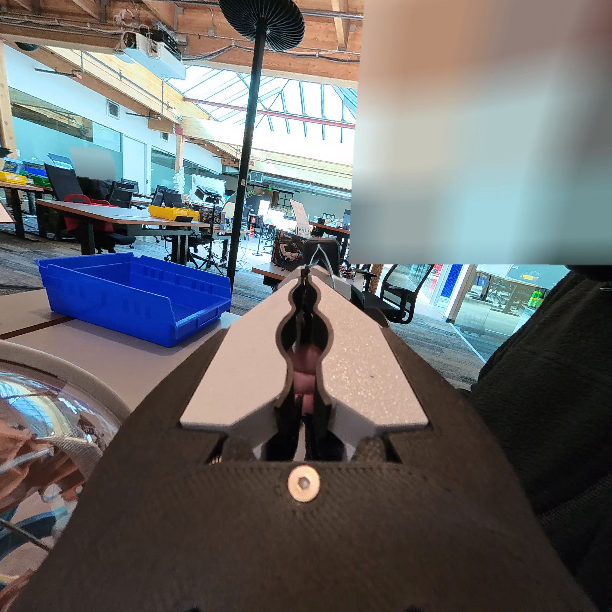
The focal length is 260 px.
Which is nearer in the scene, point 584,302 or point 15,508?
point 15,508

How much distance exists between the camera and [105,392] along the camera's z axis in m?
0.152

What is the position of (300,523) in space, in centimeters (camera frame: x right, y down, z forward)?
(-0.1, 3.7, 4.4)

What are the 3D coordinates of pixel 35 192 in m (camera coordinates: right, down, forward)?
(-3.849, -1.615, 3.650)

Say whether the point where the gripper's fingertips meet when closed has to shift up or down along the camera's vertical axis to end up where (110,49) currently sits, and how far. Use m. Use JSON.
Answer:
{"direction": "up", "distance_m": 3.979}

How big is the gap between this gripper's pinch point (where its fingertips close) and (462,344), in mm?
3652

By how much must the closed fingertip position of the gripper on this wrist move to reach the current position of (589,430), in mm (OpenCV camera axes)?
(186, 97, 16)

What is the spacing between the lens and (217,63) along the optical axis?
12.338 ft

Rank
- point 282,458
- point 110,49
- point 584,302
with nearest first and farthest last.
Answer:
point 584,302, point 282,458, point 110,49

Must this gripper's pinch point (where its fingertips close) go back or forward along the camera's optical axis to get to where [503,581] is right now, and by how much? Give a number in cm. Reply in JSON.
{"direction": "back", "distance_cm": 11.3}

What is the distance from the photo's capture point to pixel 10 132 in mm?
4894

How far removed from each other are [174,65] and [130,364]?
4.942 metres

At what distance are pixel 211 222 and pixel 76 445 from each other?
127.07 inches

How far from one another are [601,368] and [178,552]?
259mm

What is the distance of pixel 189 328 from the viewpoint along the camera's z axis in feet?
1.624

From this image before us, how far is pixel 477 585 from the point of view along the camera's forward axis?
1.50 inches

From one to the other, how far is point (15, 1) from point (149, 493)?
7.459 meters

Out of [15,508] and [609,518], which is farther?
[609,518]

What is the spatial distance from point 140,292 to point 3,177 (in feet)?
15.281

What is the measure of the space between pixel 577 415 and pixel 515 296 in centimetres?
475.1

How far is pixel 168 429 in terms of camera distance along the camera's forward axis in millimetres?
63

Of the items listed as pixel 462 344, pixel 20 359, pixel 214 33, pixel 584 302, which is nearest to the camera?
pixel 20 359

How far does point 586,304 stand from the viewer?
20.6cm

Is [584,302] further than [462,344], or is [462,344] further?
[462,344]

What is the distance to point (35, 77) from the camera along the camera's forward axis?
4984 mm

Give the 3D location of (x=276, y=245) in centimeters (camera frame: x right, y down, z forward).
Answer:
(-22.9, -47.5, 201.9)

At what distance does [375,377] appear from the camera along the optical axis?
7.6cm
